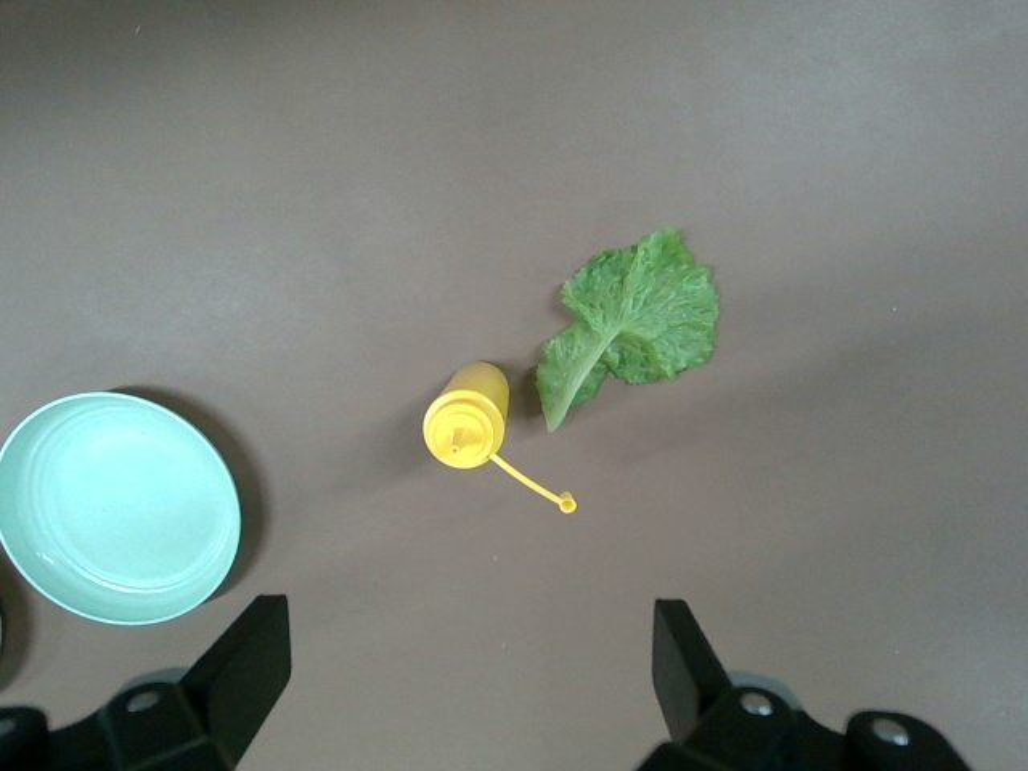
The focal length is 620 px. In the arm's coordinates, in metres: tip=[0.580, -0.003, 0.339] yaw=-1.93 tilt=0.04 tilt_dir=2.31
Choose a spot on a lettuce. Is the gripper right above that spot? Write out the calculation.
Lettuce: at (633, 323)
Where the gripper would land: (503, 435)
Error right in the image ≈ 0.095 m
Error up in the image ≈ 0.060 m
Image right, in the arm's axes = (cos(yaw), sin(yaw)) = (cos(-1.93), sin(-1.93)) = (-0.352, -0.936)
Image up, in the arm's axes = (-sin(yaw), cos(yaw)) = (0.936, -0.352)
Move = error right * image right + error up * image up = 0.095 * (-0.352, -0.936) + 0.060 * (0.936, -0.352) = (0.023, -0.110) m
Target = tip + move = (0.580, -0.003) + (0.023, -0.110) = (0.603, -0.113) m
Distance to move = sqrt(0.023^2 + (-0.110)^2) = 0.112 m
Lined up (within 0.02 m)? 0.112 >= 0.02, so no
